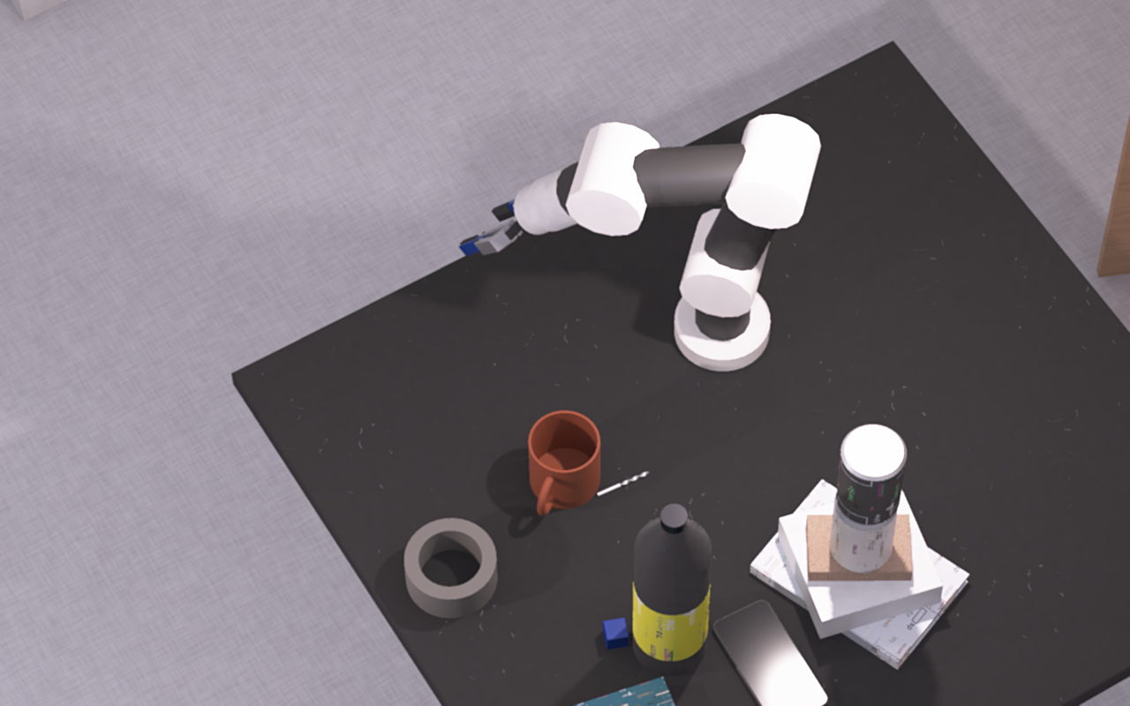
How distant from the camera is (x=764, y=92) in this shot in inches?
220.09

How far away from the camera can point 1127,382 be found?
14.703ft

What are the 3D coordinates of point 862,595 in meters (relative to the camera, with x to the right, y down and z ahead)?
(0.349, 0.285, 4.256)

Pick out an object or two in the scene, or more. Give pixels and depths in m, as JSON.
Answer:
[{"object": "can", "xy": [870, 474], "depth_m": 4.062}]

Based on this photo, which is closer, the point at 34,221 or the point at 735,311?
the point at 735,311

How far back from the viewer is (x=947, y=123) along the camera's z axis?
4691 millimetres

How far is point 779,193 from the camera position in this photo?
414.9 cm

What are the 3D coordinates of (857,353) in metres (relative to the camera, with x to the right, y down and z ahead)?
(0.365, 0.001, 4.507)

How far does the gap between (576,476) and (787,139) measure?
490 mm

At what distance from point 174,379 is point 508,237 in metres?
1.110

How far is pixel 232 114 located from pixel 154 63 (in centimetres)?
16.1

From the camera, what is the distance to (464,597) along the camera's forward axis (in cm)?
427.8

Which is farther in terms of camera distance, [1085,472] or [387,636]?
[387,636]

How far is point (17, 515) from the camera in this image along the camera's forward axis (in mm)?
5207

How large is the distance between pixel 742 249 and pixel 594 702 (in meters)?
0.563

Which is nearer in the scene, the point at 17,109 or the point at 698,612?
the point at 698,612

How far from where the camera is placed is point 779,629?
4.296m

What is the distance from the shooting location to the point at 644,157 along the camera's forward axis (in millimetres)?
4204
